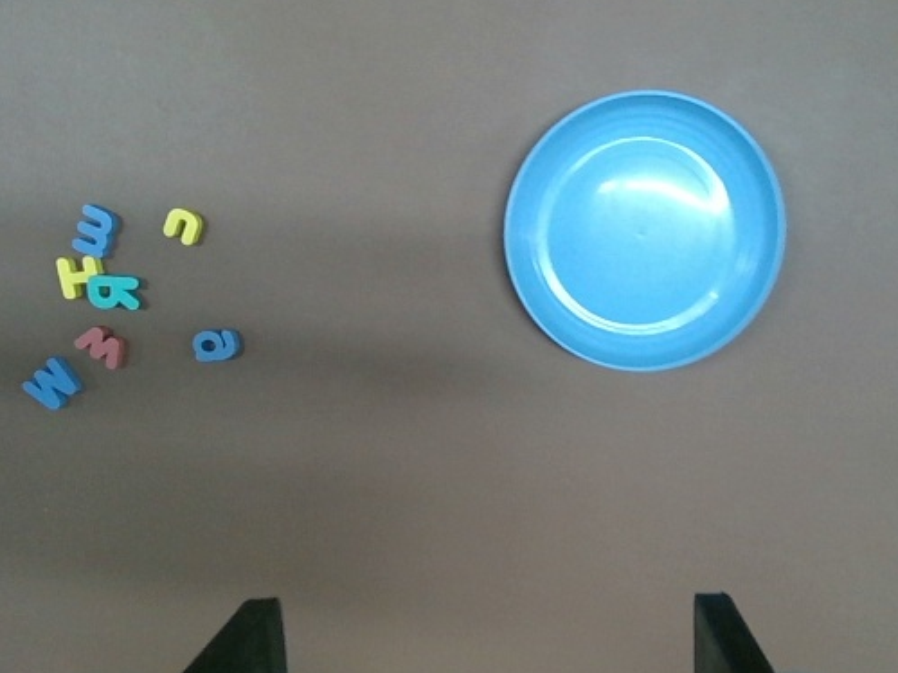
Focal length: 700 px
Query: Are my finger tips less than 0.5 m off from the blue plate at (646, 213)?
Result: Yes.
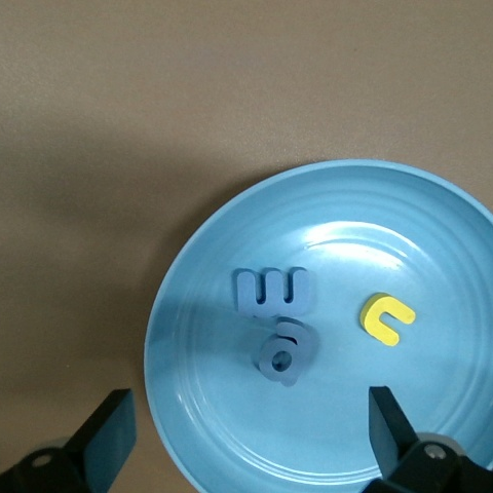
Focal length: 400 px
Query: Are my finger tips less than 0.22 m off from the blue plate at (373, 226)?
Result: Yes.
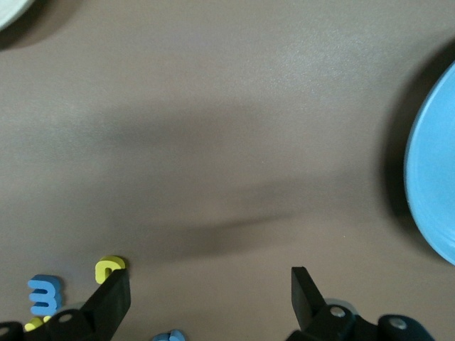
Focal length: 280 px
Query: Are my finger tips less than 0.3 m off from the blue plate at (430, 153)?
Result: Yes.
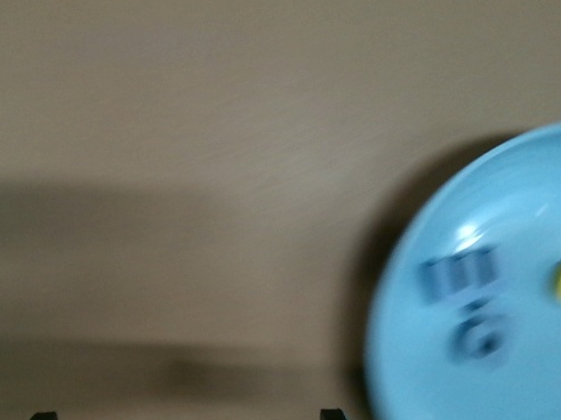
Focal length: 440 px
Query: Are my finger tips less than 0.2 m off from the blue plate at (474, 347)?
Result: Yes.
